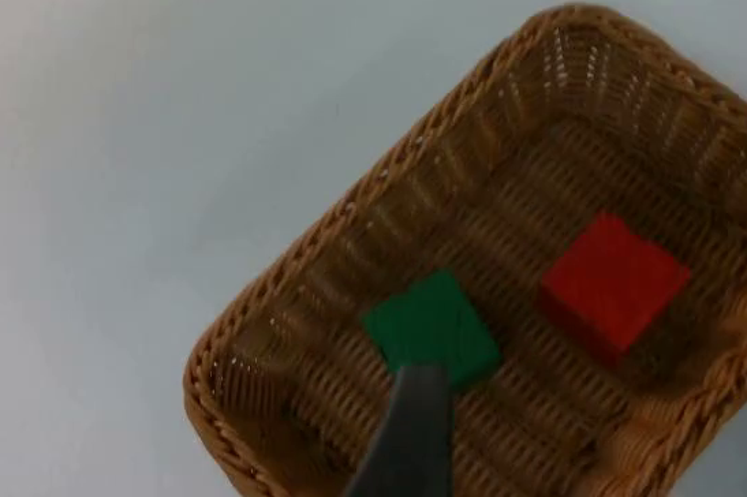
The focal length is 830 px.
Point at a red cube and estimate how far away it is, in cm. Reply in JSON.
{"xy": [612, 284], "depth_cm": 38.1}
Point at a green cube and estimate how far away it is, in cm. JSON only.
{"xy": [430, 325], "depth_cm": 38.5}
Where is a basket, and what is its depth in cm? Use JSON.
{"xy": [582, 120], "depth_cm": 46.5}
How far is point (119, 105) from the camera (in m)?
0.523
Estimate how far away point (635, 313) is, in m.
0.375
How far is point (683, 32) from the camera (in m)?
0.489
